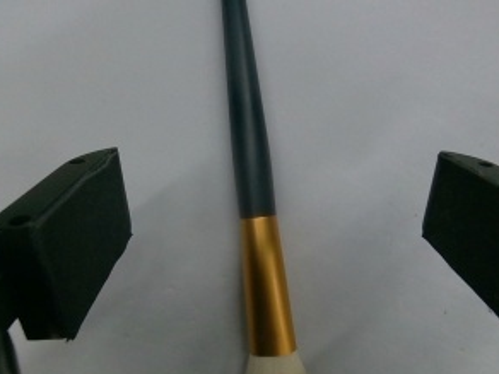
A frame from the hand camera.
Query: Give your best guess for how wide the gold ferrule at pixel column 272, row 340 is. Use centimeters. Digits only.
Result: 1.4
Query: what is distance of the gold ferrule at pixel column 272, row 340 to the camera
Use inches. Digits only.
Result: 4.8
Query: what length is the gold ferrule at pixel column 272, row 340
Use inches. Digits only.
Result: 1.8
